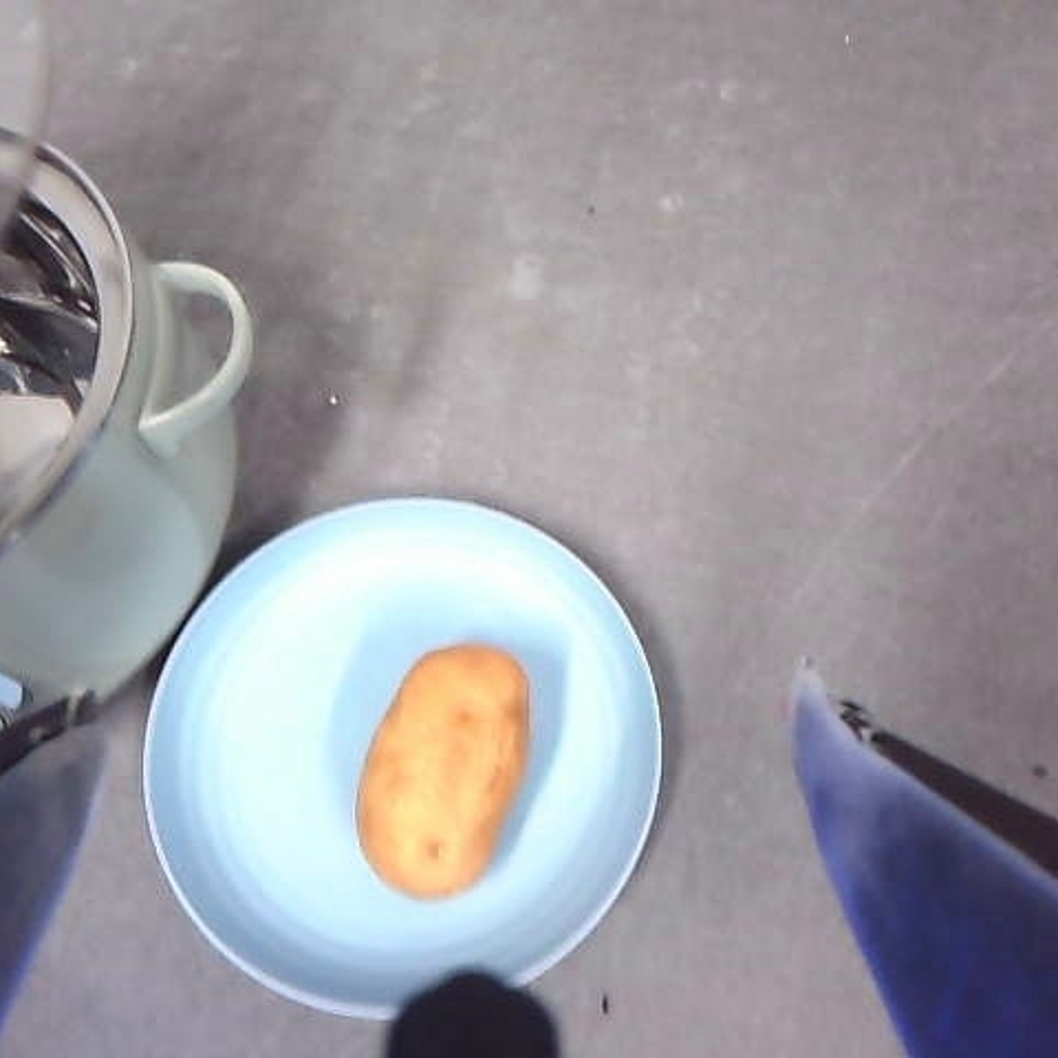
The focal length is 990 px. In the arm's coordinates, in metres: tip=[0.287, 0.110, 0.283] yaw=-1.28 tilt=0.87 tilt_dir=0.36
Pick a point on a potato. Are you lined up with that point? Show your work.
Potato: pixel (446, 761)
Where the gripper would land, going straight down: (505, 942)
Offset right in the image ≈ -0.019 m
Offset up in the image ≈ 0.053 m
Image right, in the arm's axes = (cos(yaw), sin(yaw)) = (cos(-1.28), sin(-1.28)) = (0.287, -0.958)
Image up, in the arm's axes = (-sin(yaw), cos(yaw)) = (0.958, 0.287)
Move = offset right × image right + offset up × image up = -0.019 × (0.287, -0.958) + 0.053 × (0.958, 0.287) = (0.045, 0.033) m
Goal = tip + move = (0.287, 0.110) + (0.045, 0.033) = (0.332, 0.143) m
Length of the move = √(0.045² + 0.033²) = 0.056 m
Lined up (within 0.02 m)? 0.056 ≥ 0.02, so no
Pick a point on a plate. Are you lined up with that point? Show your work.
Plate: pixel (289, 662)
Where the gripper would land, going straight down: (505, 942)
Offset right in the image ≈ -0.090 m
Offset up in the image ≈ 0.108 m
Image right, in the arm's axes = (cos(yaw), sin(yaw)) = (cos(-1.28), sin(-1.28)) = (0.287, -0.958)
Image up, in the arm's axes = (-sin(yaw), cos(yaw)) = (0.958, 0.287)
Move = offset right × image right + offset up × image up = -0.090 × (0.287, -0.958) + 0.108 × (0.958, 0.287) = (0.078, 0.117) m
Goal = tip + move = (0.287, 0.110) + (0.078, 0.117) = (0.365, 0.227) m
Length of the move = √(0.078² + 0.117²) = 0.141 m
Lined up (within 0.02 m)? 0.141 ≥ 0.02, so no
